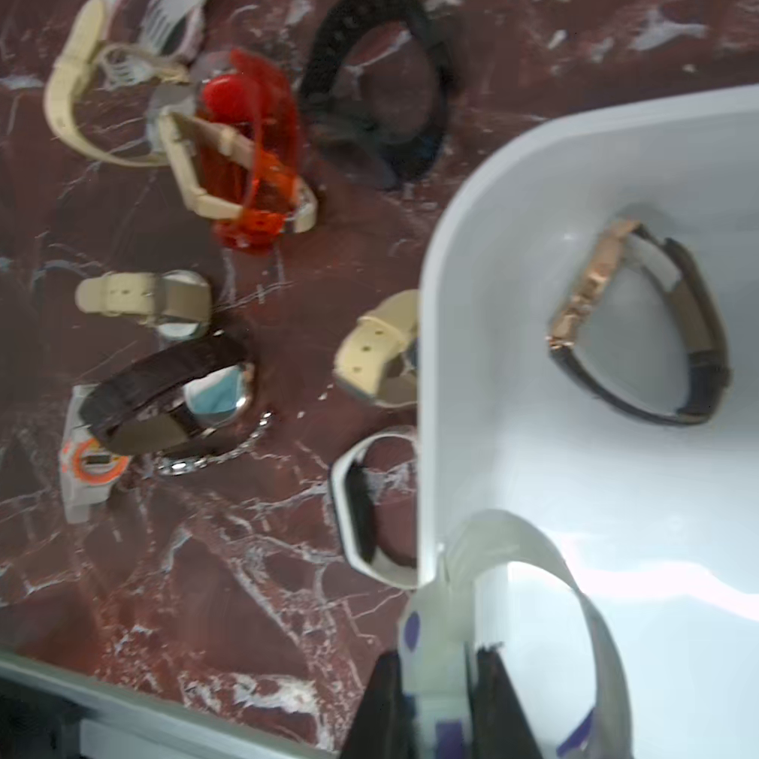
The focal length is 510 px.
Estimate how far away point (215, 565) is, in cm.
27.6
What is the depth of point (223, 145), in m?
0.229
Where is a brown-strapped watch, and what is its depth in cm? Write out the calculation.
Pixel: (630, 246)
Edges: (574, 284), (730, 372)
Apparent span = sqrt((730 - 574)^2 + (372 - 284)^2) = 179 px
Physical span: about 6.0 cm
Depth = focal length * physical span / apparent span = 510 * 6.0 / 179 = 17.1 cm
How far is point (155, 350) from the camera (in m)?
0.283
